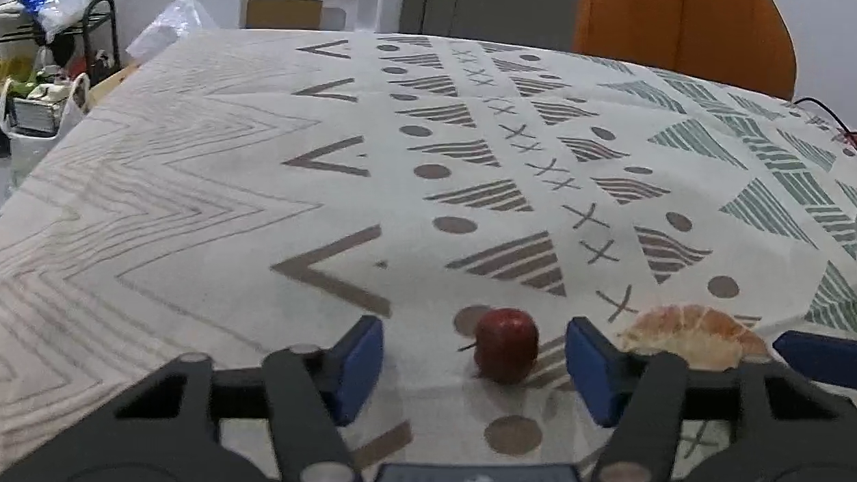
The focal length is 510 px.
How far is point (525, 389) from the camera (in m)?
0.162
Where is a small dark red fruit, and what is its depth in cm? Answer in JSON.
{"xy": [507, 335], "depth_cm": 15.7}
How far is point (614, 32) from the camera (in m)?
0.650
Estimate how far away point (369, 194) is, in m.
0.226
